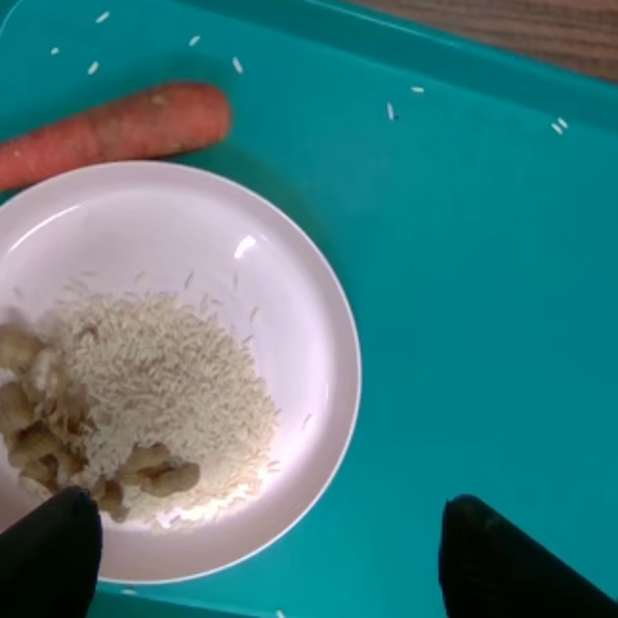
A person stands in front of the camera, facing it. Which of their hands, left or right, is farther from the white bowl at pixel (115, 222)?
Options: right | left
left
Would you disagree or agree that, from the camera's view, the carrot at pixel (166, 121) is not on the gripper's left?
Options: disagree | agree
disagree
